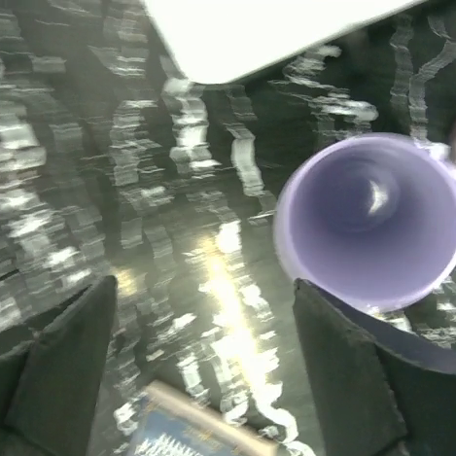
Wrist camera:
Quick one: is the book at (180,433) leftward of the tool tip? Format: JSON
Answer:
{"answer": true}
